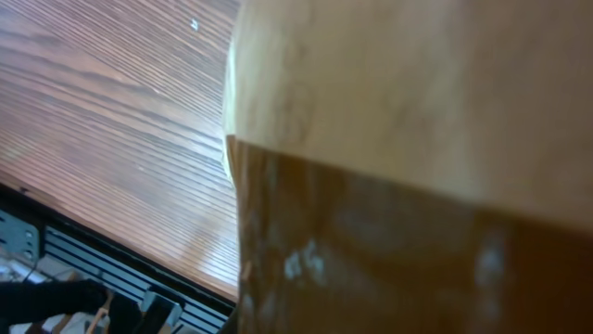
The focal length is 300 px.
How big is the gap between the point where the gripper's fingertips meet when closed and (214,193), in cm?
19.4

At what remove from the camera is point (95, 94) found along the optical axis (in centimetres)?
25.0

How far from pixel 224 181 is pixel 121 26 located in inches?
5.50

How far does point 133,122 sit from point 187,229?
0.118 meters

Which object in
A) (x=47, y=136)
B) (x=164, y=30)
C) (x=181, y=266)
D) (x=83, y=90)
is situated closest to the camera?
(x=164, y=30)

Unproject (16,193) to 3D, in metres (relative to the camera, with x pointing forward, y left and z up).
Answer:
(0.334, 0.312, -0.031)

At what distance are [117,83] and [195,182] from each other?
10.2 centimetres

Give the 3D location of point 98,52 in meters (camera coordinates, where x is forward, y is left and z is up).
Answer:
(0.229, 0.150, 0.087)

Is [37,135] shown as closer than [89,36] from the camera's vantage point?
No

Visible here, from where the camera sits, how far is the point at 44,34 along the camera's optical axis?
9.14 inches

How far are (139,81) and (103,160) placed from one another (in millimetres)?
102

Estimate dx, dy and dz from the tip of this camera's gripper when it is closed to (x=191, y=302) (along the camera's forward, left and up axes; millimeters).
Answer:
(254, 119, -125)

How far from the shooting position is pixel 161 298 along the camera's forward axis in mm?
349

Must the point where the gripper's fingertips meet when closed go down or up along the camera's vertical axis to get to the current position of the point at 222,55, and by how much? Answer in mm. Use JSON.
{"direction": "up", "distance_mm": 111}

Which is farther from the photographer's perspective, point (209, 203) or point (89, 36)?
point (209, 203)

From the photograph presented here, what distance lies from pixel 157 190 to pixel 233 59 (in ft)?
0.518

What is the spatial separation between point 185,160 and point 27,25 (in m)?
0.156

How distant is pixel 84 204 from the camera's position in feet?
1.078

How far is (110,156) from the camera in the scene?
282 millimetres

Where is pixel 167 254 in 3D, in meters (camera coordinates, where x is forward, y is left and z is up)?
(0.339, 0.143, -0.101)

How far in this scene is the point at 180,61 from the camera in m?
0.218

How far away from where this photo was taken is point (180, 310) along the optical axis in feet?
1.153

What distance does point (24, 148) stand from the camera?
306 mm

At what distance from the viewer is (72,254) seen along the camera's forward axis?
1.131ft

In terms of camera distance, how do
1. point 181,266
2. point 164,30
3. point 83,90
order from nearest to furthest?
1. point 164,30
2. point 83,90
3. point 181,266

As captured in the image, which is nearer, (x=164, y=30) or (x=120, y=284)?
(x=164, y=30)
